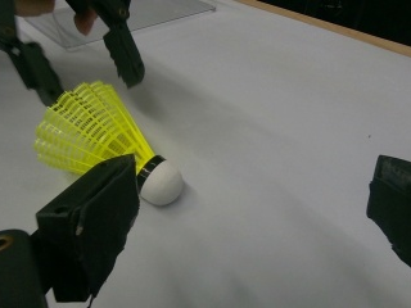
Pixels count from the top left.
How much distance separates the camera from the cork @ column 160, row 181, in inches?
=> 6 inches
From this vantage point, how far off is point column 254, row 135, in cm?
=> 23 centimeters
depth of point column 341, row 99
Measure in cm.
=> 26 centimeters
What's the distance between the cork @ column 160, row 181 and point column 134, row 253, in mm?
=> 42 millimeters
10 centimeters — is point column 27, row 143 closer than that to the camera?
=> No
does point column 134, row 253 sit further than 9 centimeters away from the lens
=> Yes
